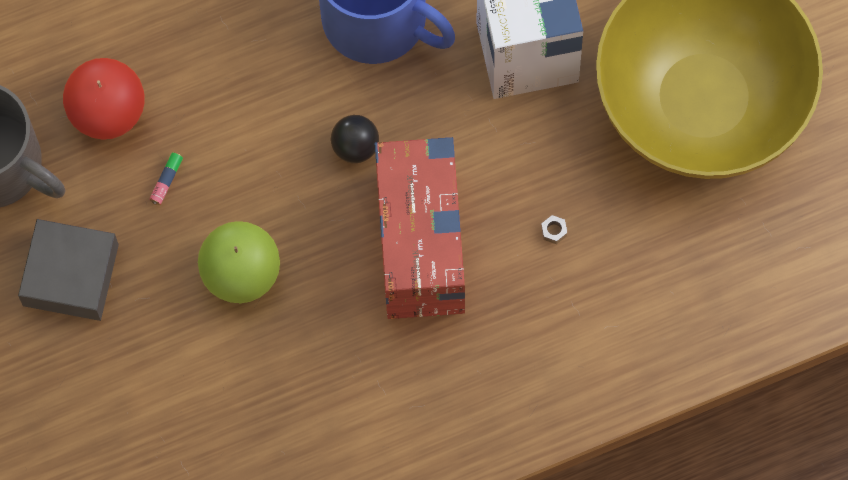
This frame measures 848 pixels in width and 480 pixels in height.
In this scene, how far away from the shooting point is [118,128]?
9.078 feet

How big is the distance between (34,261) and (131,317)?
3.59 inches

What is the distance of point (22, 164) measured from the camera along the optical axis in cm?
272.9

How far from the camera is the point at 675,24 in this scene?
2812 millimetres

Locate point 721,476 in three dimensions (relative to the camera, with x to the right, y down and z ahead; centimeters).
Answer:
(30.4, 24.2, 347.4)

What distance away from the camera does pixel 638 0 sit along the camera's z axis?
109.40 inches

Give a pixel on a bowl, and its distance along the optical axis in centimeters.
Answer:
(709, 81), 281.0 centimeters

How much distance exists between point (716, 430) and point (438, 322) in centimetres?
79.7

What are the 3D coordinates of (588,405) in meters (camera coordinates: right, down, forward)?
(0.132, 0.133, 2.735)

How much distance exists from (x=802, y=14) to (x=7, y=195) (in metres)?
0.66

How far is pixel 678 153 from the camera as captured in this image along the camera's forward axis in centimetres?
278.2

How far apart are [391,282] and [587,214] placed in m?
0.20

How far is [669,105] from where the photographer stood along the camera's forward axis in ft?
9.20

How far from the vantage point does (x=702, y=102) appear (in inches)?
110.42

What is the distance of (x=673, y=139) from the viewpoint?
2.79 meters
